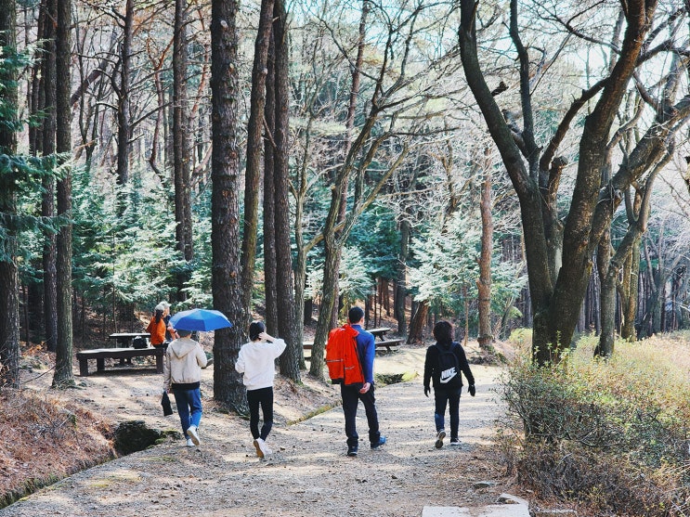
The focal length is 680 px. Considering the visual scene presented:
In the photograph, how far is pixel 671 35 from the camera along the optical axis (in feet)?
38.8

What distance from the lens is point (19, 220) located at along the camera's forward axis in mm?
10219

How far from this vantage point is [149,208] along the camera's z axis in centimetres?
2545

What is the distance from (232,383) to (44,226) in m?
4.04

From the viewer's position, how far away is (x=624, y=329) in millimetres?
21719

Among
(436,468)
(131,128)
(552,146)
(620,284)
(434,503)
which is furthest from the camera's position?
(131,128)

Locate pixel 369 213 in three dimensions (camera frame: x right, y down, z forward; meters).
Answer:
(1.31, -2.47, 36.88)

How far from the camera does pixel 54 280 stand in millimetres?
18047

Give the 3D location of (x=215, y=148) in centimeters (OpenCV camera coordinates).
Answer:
(-217, -184, 1141)

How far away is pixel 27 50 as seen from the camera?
1050cm

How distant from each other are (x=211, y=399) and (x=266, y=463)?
362 cm

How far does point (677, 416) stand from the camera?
26.7ft

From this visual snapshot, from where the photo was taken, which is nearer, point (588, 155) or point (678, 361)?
point (588, 155)

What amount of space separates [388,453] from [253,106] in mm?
7993

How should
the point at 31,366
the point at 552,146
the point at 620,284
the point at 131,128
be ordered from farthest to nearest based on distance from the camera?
the point at 131,128 > the point at 620,284 > the point at 31,366 > the point at 552,146

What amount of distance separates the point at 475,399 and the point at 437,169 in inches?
703

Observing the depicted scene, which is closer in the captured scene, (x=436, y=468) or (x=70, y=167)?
(x=436, y=468)

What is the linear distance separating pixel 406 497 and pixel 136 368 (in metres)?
10.9

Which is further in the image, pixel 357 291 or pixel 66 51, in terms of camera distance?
pixel 357 291

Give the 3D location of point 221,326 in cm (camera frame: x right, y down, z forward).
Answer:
(-168, 92, 921)

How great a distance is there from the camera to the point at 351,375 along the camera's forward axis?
28.8ft

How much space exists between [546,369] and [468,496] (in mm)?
1946

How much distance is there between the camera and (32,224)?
10.2 meters
